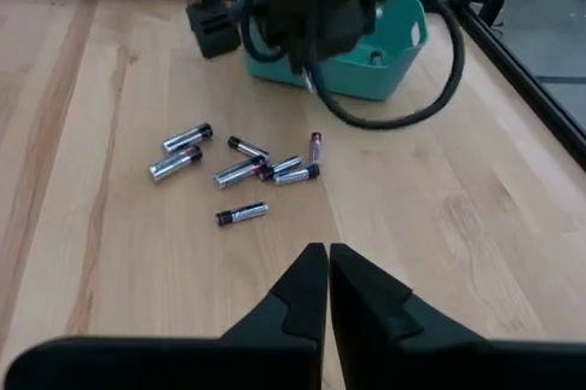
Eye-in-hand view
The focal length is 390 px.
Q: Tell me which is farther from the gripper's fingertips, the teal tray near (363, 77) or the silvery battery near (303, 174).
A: The teal tray
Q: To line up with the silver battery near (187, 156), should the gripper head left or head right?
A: Left
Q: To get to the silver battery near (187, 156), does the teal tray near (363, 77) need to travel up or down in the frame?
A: Down
